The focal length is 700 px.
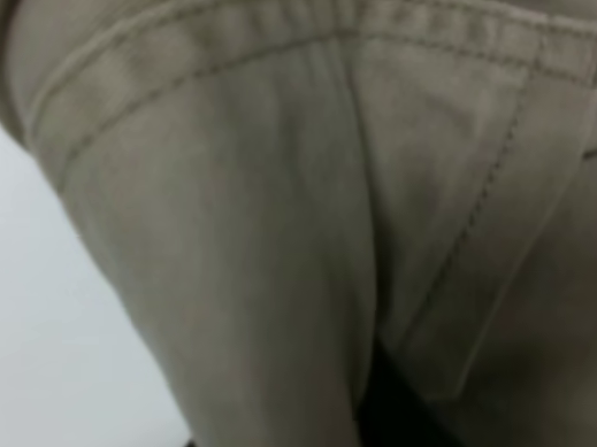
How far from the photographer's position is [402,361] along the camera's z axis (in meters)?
0.129

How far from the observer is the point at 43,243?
145mm

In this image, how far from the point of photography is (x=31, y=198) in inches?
5.62

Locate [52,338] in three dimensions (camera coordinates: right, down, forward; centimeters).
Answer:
(-5.2, 2.4, 14.7)

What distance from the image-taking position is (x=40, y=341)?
0.481 ft

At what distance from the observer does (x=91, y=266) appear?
14.8cm

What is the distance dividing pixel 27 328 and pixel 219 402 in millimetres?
77

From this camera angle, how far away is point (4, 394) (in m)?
0.146

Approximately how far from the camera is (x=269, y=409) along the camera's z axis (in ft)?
0.277

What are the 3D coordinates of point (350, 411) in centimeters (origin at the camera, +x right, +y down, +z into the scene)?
(0.7, 2.5, 9.4)

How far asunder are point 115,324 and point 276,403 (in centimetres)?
7.6

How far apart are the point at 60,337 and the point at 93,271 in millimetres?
15

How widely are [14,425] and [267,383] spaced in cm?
8.8

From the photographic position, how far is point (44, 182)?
0.471 ft

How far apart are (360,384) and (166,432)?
0.071 metres

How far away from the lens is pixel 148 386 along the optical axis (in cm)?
15.4

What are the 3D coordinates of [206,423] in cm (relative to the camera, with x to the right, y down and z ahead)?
(-1.2, 2.5, 8.7)

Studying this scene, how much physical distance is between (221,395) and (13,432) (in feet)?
0.277
